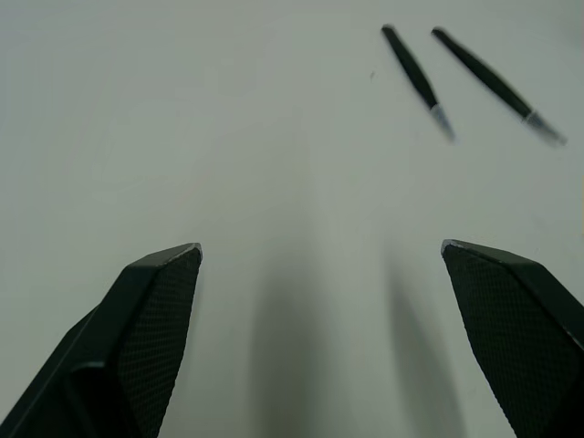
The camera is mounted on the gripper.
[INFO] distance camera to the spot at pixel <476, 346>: 8.5 cm
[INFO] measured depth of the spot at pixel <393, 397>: 12.0 cm
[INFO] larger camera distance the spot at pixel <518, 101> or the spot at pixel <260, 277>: the spot at pixel <518, 101>
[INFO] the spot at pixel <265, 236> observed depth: 15.9 cm
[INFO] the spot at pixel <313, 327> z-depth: 13.5 cm
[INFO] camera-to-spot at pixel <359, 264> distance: 15.1 cm
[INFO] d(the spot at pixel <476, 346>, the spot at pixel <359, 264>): 6.9 cm
